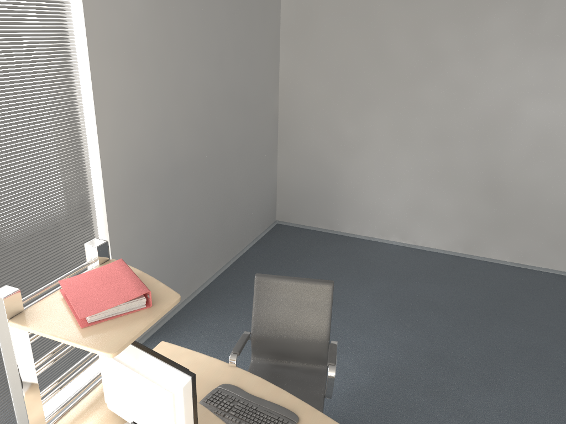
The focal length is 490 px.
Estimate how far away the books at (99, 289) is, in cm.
190.4
